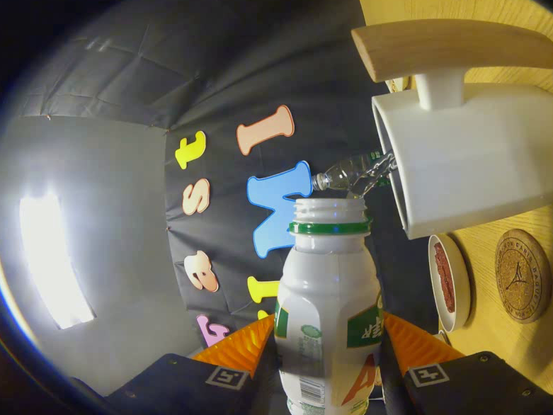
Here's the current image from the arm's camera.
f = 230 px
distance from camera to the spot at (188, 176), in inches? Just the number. 48.2
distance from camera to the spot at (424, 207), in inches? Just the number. 2.4
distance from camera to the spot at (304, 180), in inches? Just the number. 32.8
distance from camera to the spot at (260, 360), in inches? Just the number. 3.3
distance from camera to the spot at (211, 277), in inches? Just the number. 43.6
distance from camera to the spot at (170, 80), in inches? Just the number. 40.8
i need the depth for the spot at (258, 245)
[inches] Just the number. 36.9
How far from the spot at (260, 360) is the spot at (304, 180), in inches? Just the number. 30.7
